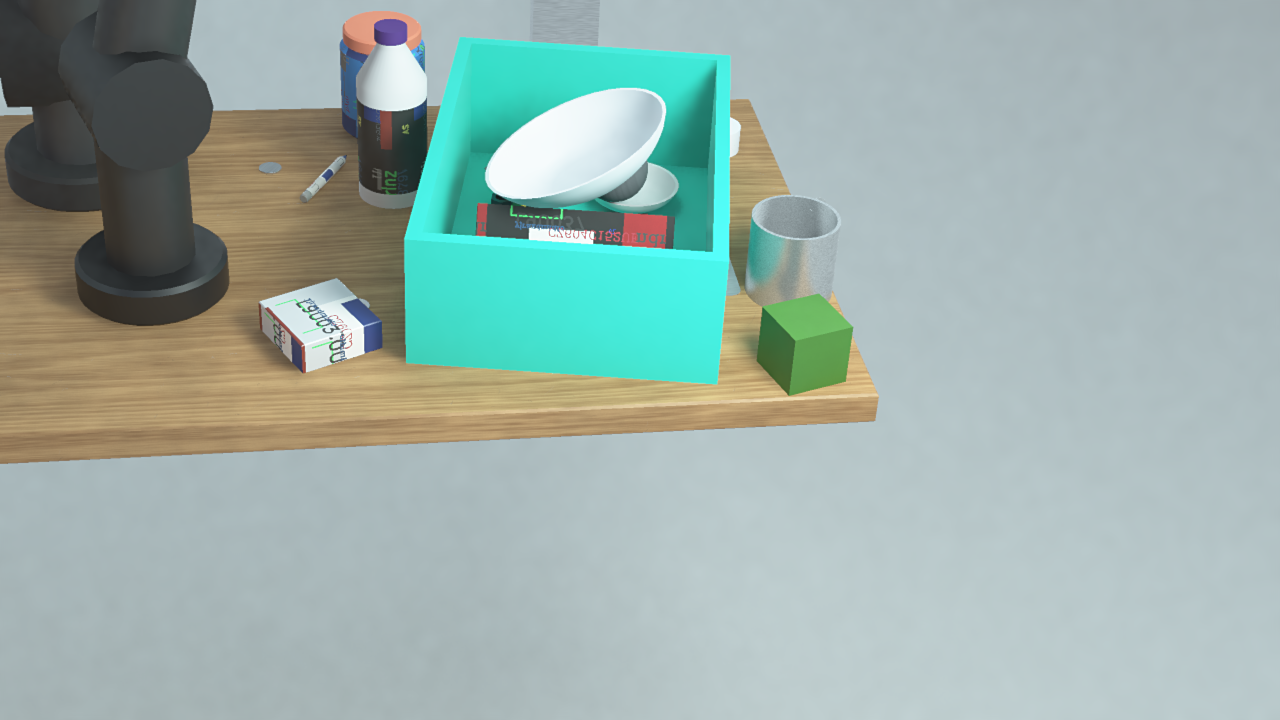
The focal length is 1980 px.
**What's the distance from my viewpoint to the bottle at (391, 120) in m?**
Around 1.80 metres

**Quick one: depth of the bowl at (578, 149) in m?**
Around 1.77 metres

**How far is the cube at (804, 344) from where the picture was taken in m?**
Around 1.61 metres

**How far does the spot at pixel (238, 391) lie from the point of view of this shot in m?**
Around 1.60 metres

**Quick one: the spot at pixel (539, 227) or the spot at pixel (1233, 440), which is farther out from the camera?**
The spot at pixel (1233, 440)

**Please compare the box at (575, 226) and the spot at pixel (1111, 633) and say which is nearer to the camera.**
The box at (575, 226)

